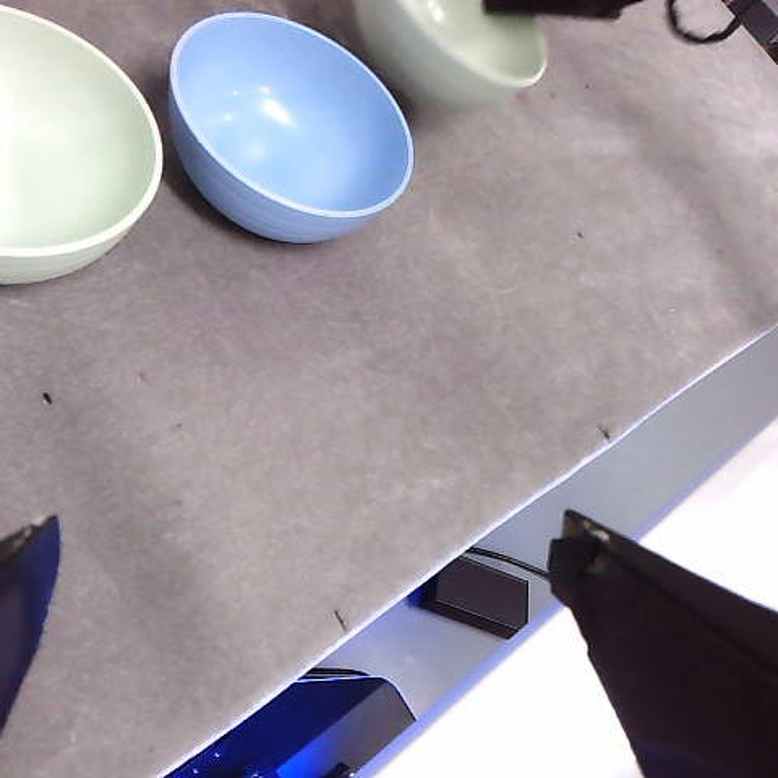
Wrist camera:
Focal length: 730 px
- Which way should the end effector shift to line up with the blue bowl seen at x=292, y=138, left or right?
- Left
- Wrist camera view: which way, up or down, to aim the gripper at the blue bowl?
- Up
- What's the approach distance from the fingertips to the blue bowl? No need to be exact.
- 351 mm
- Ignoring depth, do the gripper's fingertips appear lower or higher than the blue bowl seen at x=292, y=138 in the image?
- Lower
